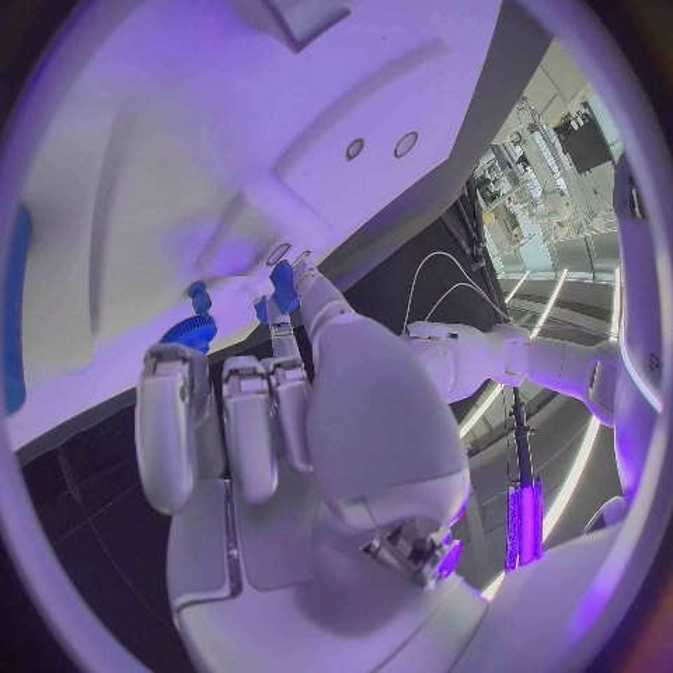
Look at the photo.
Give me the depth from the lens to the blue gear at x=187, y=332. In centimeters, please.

13.5 centimeters

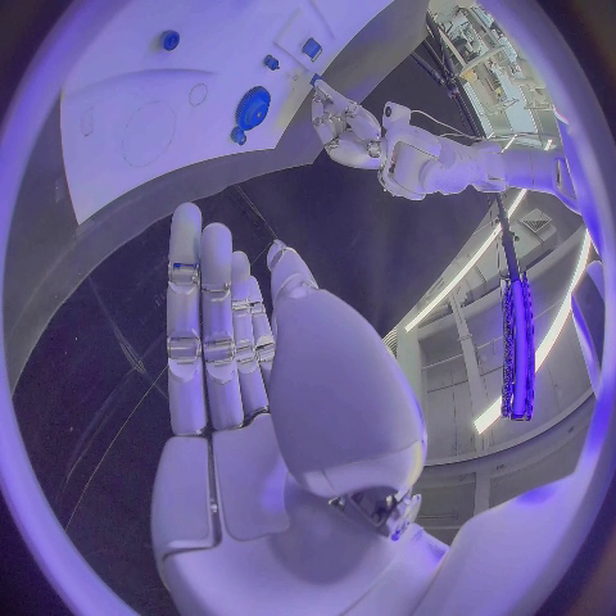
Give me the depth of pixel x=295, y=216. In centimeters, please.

95.8 centimeters

